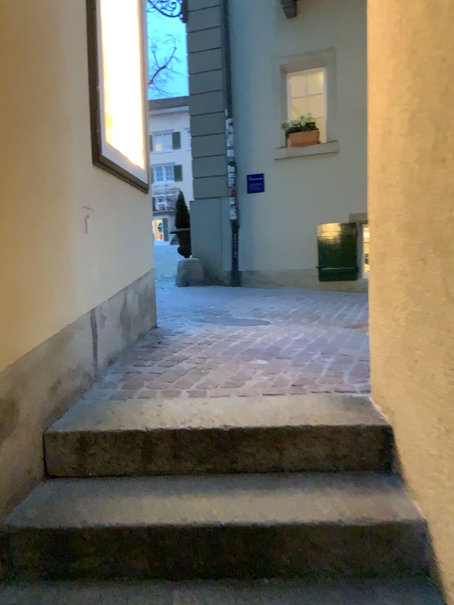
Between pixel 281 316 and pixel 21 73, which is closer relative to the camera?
pixel 21 73

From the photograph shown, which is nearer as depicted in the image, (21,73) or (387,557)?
(387,557)

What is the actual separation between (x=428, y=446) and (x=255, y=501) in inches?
21.7

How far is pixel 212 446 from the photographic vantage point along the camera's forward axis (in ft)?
5.98

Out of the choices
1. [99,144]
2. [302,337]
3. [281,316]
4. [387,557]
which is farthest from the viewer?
[281,316]

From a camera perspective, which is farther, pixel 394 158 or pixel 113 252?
pixel 113 252

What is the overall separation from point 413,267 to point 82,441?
1295 mm

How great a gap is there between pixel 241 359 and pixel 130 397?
75 centimetres

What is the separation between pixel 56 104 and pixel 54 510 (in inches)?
59.9

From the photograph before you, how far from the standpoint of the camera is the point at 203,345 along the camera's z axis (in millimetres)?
3078

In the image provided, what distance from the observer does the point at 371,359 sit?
1.97m

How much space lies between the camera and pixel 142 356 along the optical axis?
282 cm

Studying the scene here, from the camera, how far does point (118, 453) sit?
72.3 inches

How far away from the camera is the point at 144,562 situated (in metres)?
1.51

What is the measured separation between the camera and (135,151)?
343cm

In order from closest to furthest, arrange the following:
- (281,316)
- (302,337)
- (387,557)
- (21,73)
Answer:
(387,557), (21,73), (302,337), (281,316)

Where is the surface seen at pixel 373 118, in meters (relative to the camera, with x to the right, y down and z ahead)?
(0.53, -0.63, 1.79)

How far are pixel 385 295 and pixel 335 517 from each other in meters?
0.74

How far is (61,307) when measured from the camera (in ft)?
6.74

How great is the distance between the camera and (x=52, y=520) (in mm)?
1534

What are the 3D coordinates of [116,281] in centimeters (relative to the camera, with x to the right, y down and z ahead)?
(-63, -8, 286)

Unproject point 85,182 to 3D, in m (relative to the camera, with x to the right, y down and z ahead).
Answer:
(-0.66, -0.54, 2.36)

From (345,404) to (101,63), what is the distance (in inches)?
81.8
